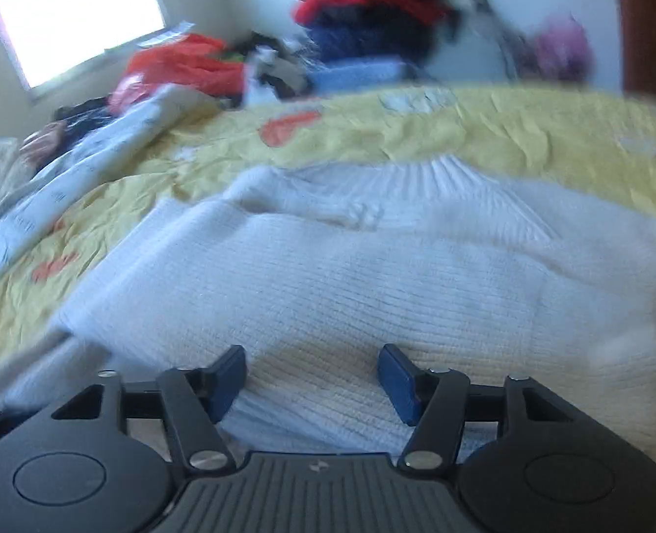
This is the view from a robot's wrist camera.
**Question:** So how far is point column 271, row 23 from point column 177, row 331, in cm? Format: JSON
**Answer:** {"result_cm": 268.9}

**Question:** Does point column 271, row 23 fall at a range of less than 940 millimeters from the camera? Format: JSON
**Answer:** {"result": false}

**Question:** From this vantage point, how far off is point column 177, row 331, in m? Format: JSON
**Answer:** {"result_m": 0.185}

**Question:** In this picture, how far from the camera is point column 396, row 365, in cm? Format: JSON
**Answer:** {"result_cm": 11.2}

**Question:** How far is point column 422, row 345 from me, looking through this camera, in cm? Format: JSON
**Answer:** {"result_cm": 15.1}

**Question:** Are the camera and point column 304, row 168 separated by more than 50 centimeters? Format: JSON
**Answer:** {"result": false}

